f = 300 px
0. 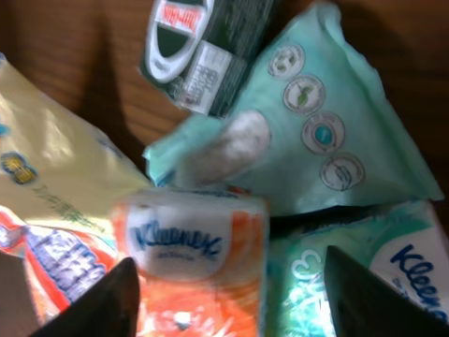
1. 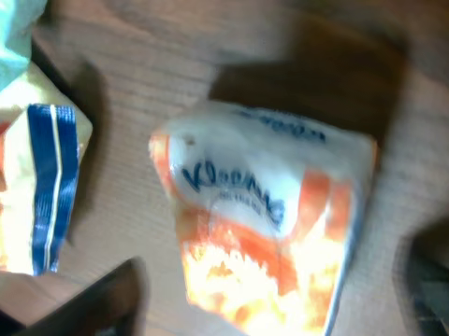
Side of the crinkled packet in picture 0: left.
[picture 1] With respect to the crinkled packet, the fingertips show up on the right side of the frame.
